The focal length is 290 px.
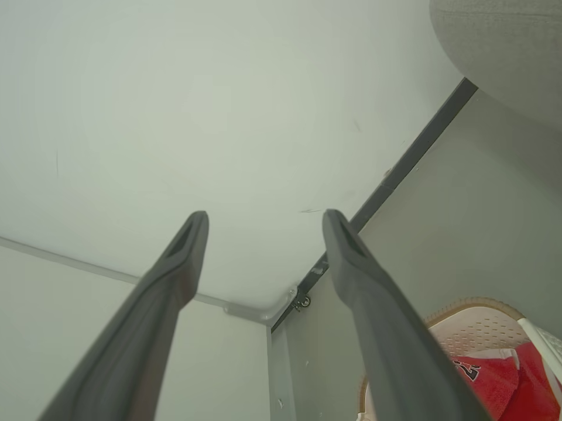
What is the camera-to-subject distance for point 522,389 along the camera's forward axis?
393 millimetres

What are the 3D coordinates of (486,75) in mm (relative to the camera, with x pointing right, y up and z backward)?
(252, 165, -387)

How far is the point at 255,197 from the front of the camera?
85.8cm

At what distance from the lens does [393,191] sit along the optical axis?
0.876 metres

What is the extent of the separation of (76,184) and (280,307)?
31.48 inches

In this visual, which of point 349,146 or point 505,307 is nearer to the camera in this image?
point 505,307

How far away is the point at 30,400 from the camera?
62.4 centimetres

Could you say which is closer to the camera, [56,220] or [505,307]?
[505,307]

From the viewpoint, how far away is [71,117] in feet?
2.229

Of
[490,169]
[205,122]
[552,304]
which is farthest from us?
[205,122]

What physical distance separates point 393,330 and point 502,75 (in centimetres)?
40.3

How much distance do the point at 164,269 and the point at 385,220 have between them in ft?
2.775

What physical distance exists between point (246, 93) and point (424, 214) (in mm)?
519

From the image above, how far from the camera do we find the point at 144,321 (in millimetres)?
68

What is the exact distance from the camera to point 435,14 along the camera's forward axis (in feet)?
1.304

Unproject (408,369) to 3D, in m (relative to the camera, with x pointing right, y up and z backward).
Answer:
(0.028, -0.035, -0.063)

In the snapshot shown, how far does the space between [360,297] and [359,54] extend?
0.712 metres

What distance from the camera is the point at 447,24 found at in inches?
14.91

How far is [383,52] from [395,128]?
7.18 inches

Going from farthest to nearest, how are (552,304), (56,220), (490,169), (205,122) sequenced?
(56,220) → (205,122) → (490,169) → (552,304)

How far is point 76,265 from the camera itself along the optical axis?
956 millimetres

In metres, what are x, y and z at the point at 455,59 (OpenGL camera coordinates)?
(0.240, 0.209, -0.436)

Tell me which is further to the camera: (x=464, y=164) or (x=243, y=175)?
(x=243, y=175)
